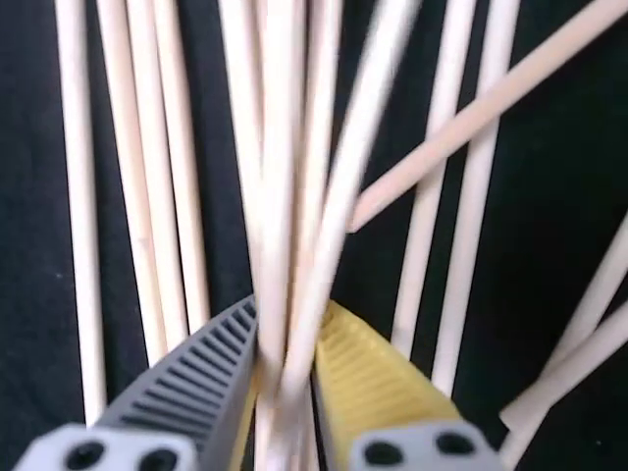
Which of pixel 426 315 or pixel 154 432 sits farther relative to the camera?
pixel 426 315

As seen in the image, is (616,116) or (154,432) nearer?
(154,432)

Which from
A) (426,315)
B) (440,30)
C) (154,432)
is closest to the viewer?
(154,432)

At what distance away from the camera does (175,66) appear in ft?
0.341

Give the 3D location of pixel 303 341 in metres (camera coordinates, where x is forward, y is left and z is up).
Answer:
(0.107, 0.000, -0.027)

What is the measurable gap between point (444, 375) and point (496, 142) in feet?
0.202

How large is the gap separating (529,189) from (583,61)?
0.098 ft

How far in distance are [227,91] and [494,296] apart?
3.34 inches

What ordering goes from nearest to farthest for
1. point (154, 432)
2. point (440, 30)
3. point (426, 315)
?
1. point (154, 432)
2. point (440, 30)
3. point (426, 315)

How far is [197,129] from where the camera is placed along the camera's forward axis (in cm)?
11.0

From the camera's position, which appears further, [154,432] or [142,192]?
[142,192]

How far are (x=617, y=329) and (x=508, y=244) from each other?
3.3 centimetres

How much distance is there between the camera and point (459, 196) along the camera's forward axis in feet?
0.358

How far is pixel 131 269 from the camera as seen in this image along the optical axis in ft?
0.395

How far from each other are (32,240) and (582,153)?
13.9 centimetres

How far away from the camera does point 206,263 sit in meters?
0.121

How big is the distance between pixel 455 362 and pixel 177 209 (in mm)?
84

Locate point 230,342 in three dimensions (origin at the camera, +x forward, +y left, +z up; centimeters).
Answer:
(10.5, 1.7, -2.7)

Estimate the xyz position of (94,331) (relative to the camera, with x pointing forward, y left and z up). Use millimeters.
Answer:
(125, 58, -28)

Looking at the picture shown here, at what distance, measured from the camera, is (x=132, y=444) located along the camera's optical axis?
7.1 cm

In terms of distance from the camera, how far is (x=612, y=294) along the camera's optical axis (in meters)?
0.110

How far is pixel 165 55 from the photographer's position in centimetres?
10.3

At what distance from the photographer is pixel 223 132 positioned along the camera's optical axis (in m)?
0.110
